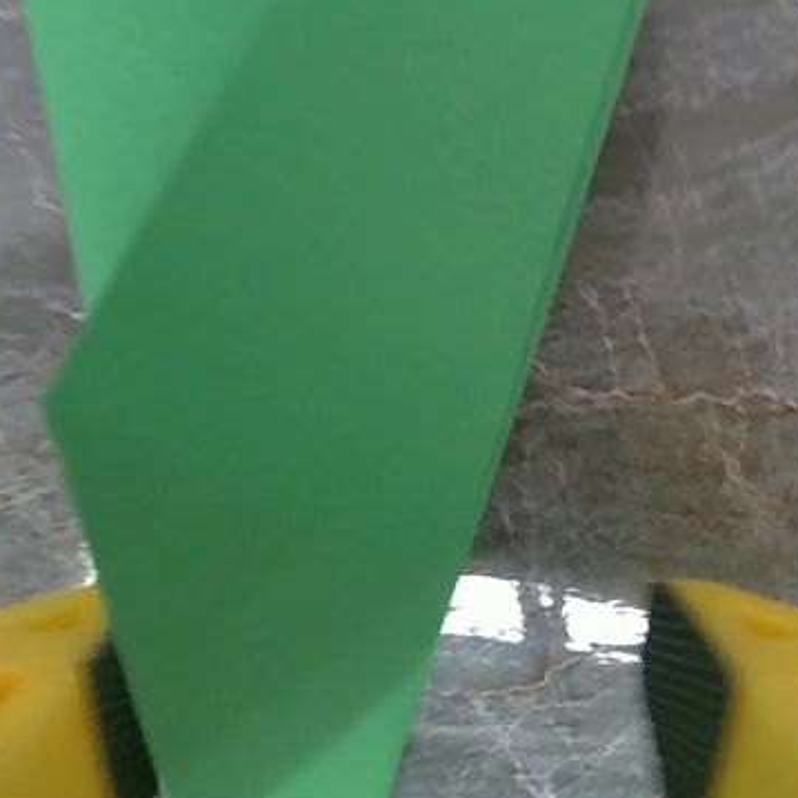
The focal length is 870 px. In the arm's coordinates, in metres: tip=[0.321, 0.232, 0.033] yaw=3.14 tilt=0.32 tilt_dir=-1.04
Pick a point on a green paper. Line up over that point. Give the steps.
Green paper: at (345, 154)
Going straight down, the gripper lands at: (428, 573)
Gap right in the picture ≈ -0.006 m
Gap up in the picture ≈ 0.049 m
Picture right, in the arm's axes = (cos(yaw), sin(yaw)) = (cos(3.14), sin(3.14)) = (-1.000, 0.002)
Picture up, in the arm's axes = (-sin(yaw), cos(yaw)) = (-0.002, -1.000)
Move = gap right · picture right + gap up · picture up = -0.006 · (-1.000, 0.002) + 0.049 · (-0.002, -1.000) = (0.006, -0.049) m
New position = tip + move = (0.321, 0.232) + (0.006, -0.049) = (0.327, 0.183) m
Length of the move = √(0.006² + (-0.049)²) = 0.049 m
Lined up before moving (within 0.02 m)? 0.049 ≥ 0.02, so no
